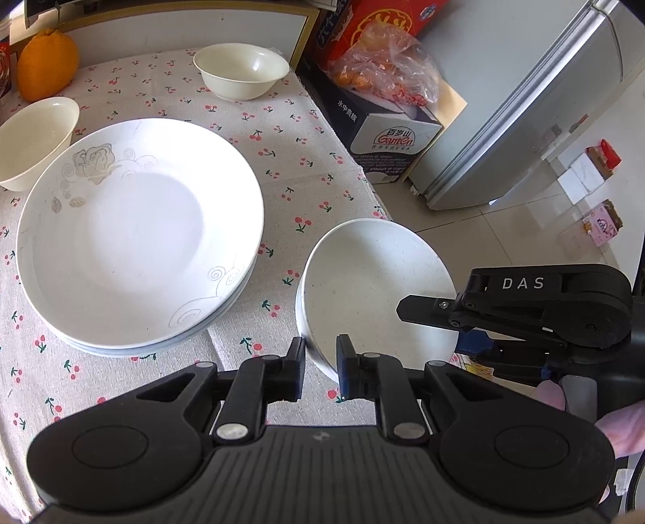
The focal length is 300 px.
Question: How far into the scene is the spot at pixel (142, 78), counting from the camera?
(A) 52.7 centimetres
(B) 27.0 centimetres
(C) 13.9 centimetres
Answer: (B) 27.0 centimetres

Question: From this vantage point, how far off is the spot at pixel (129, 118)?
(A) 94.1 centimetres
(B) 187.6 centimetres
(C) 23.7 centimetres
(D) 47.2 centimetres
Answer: (C) 23.7 centimetres

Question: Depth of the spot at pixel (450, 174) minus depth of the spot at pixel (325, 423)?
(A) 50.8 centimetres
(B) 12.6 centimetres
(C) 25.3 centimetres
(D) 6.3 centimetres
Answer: (A) 50.8 centimetres

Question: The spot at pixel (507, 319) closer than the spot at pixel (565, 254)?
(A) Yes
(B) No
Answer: (A) Yes

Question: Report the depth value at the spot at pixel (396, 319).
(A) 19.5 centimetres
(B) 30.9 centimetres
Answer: (A) 19.5 centimetres

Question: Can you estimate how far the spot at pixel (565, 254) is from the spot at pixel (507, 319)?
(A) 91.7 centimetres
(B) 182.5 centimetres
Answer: (B) 182.5 centimetres

